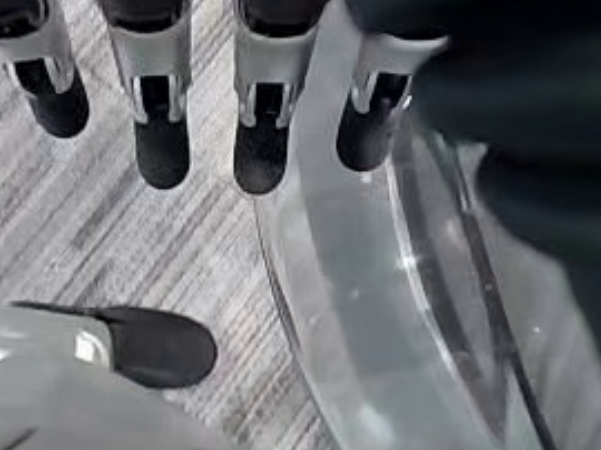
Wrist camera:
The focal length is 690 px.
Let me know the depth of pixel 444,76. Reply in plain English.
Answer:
Looking through the camera, pixel 444,76 is about 70 millimetres away.
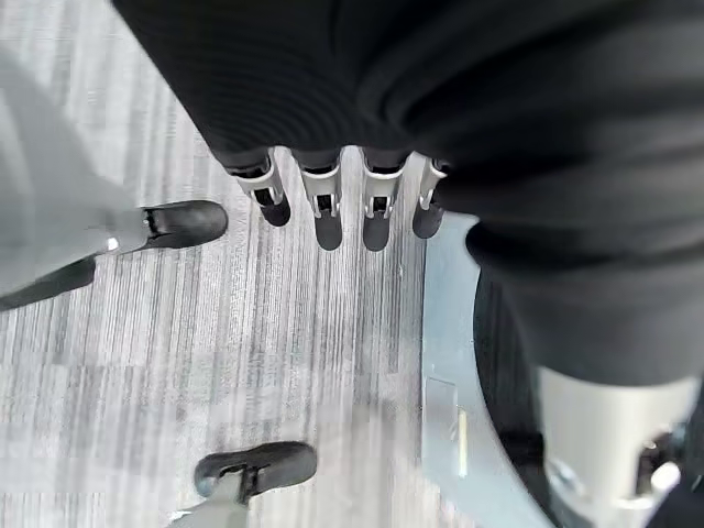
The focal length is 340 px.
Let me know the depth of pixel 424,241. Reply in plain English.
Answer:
Looking through the camera, pixel 424,241 is about 637 millimetres away.
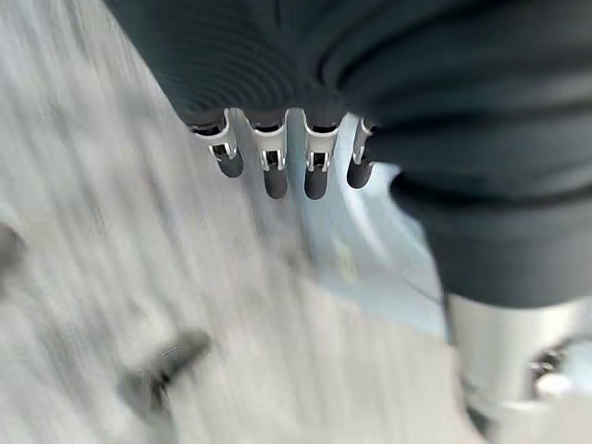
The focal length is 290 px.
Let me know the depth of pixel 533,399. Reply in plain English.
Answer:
Looking through the camera, pixel 533,399 is about 72 millimetres away.
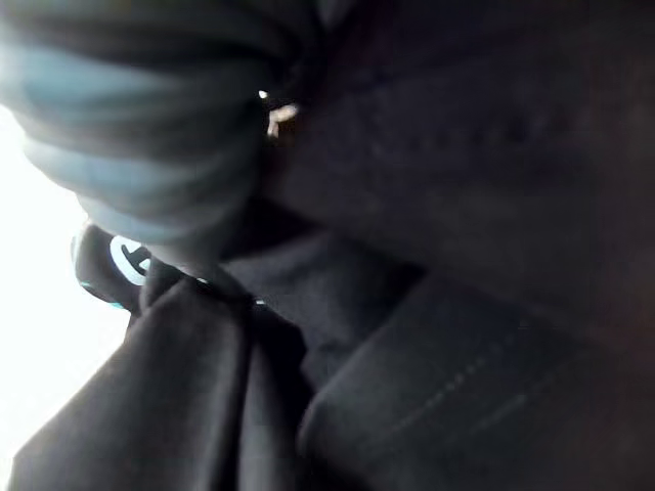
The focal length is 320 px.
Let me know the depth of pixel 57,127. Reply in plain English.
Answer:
Looking through the camera, pixel 57,127 is about 53 millimetres away.
